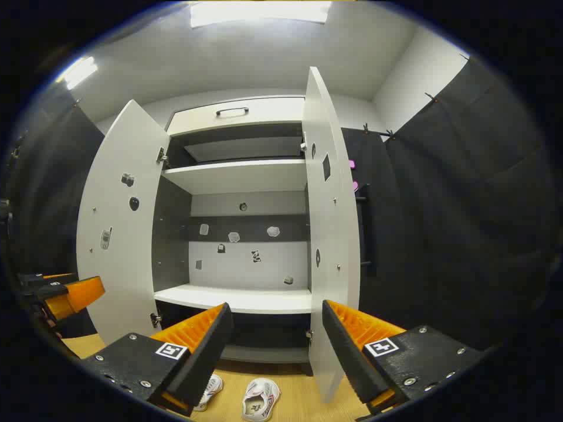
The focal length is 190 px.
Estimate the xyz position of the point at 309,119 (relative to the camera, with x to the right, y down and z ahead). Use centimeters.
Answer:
(6.9, -25.0, 40.1)

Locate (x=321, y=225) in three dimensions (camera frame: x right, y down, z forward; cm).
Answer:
(7.4, 3.0, 33.7)

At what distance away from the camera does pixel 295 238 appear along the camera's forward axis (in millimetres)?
753

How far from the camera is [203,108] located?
22.33 inches

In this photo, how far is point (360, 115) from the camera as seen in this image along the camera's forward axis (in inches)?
67.89

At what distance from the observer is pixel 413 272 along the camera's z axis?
774 mm

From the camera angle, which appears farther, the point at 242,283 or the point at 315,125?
the point at 242,283

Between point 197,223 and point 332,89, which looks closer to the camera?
point 197,223

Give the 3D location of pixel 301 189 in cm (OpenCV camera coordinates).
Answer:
(8.4, -10.3, 78.6)

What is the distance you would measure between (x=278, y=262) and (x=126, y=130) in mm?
737

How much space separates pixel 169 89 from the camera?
1485mm

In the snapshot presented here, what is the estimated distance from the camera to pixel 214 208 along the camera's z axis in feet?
2.537

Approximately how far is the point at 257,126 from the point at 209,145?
0.736ft

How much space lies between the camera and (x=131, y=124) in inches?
12.72

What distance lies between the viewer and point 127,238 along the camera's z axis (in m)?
0.348

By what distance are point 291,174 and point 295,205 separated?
8.31 inches

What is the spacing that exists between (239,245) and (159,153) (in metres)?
0.501

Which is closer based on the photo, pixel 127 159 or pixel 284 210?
pixel 127 159

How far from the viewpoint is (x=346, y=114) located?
171.6cm

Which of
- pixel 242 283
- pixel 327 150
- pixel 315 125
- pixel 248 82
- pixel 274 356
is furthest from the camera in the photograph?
pixel 248 82

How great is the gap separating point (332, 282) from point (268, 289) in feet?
1.669

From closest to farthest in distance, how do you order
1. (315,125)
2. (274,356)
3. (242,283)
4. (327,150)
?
(327,150) → (315,125) → (274,356) → (242,283)

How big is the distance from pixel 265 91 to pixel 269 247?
1971mm
